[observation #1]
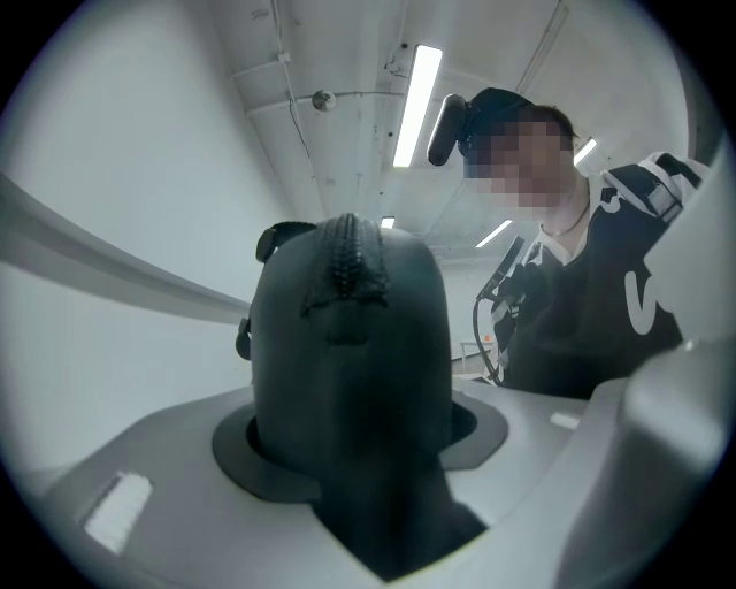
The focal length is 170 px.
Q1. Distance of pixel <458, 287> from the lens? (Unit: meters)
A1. 4.77 m

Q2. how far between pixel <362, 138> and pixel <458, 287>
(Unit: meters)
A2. 4.49 m

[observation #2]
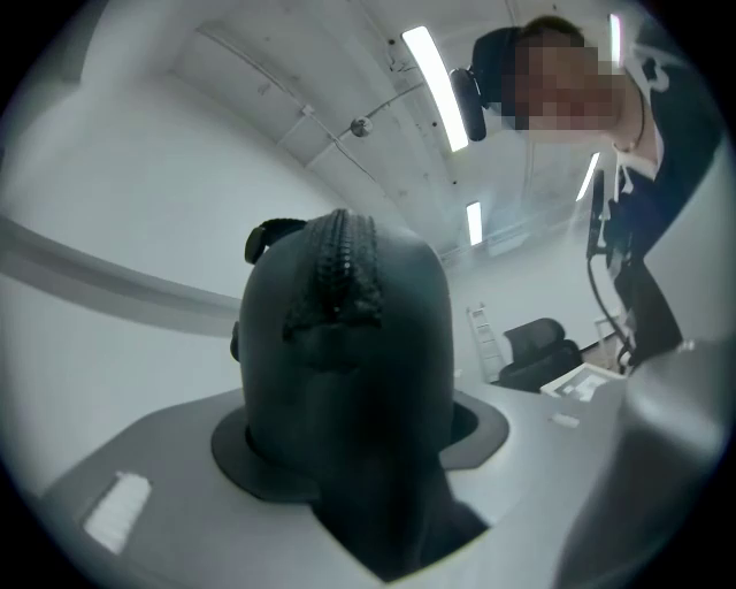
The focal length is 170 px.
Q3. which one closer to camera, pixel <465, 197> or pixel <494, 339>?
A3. Pixel <465, 197>

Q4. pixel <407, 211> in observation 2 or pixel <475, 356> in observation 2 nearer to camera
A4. Pixel <407, 211> in observation 2

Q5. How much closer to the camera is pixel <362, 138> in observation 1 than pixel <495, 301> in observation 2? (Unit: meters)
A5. 2.04 m

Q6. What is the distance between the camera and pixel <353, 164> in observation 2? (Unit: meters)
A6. 1.78 m

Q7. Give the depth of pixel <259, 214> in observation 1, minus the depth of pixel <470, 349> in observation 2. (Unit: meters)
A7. -2.37 m

